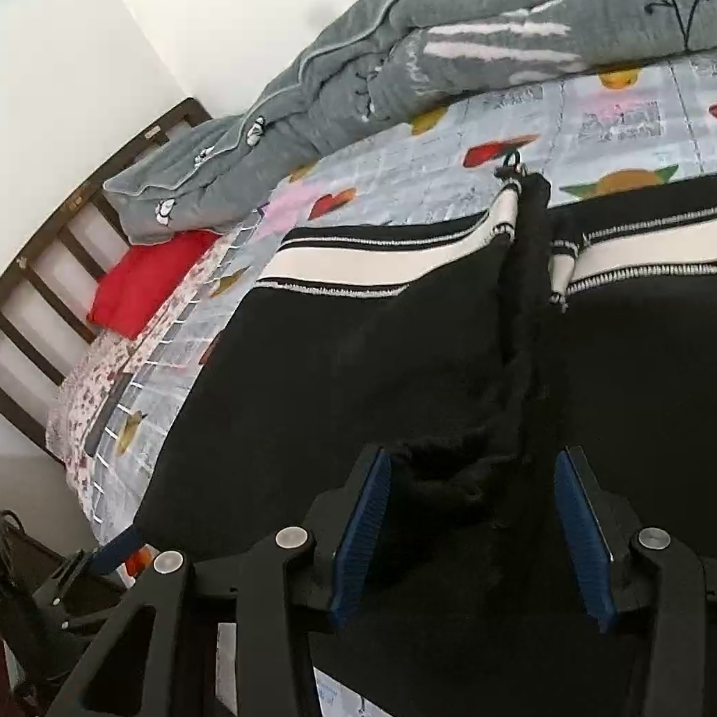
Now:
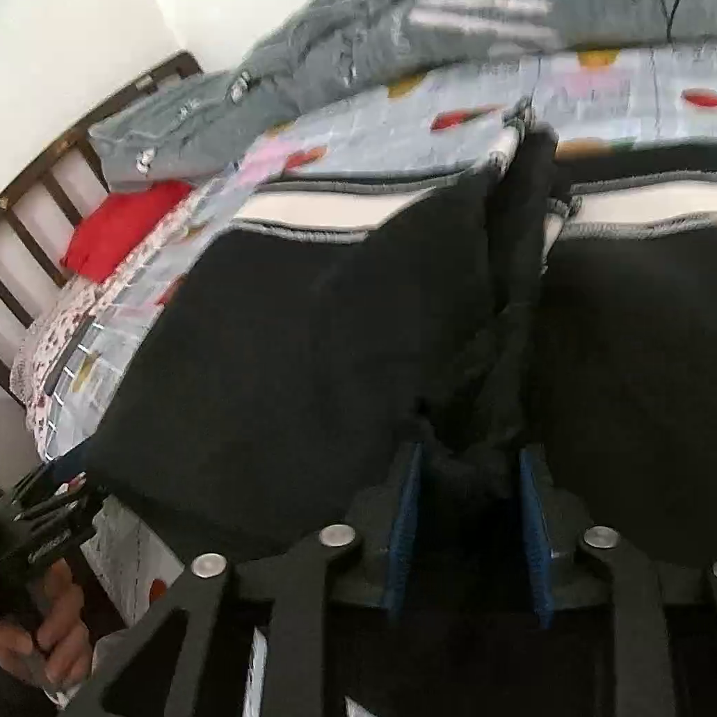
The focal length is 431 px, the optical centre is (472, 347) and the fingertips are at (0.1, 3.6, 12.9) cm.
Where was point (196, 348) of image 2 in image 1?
[236, 408]
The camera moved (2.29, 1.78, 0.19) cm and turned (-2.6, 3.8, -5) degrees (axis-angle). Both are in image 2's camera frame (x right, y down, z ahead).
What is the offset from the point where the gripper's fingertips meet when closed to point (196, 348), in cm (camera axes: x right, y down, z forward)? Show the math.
Match in image 1: (236, 408)
Lens distortion: too large to triangulate
Estimated depth: about 20.5 cm
Right of the camera: about -15.4 cm
Down from the camera: about 0.0 cm
From the fingertips = (right, down, depth) - fingertips = (-15.4, 0.0, 20.5) - (0.1, 3.6, 12.9) = (-15.5, -3.6, 7.6) cm
Would the fingertips close on that exact spot? no
